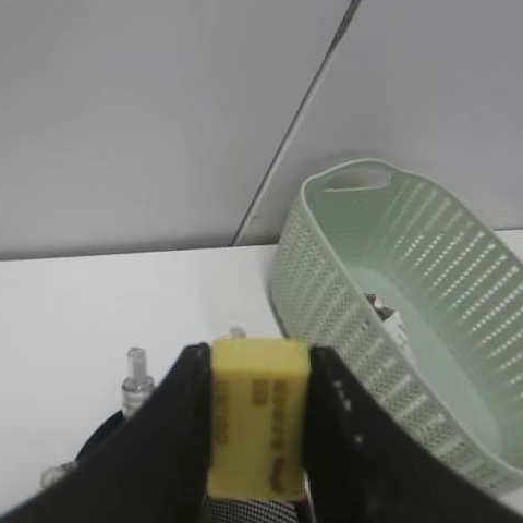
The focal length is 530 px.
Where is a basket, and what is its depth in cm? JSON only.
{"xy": [421, 328], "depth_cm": 41.4}
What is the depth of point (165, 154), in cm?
32.9
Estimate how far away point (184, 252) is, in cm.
38.7
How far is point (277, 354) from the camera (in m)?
0.109
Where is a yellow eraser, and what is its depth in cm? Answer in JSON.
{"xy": [257, 426], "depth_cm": 10.6}
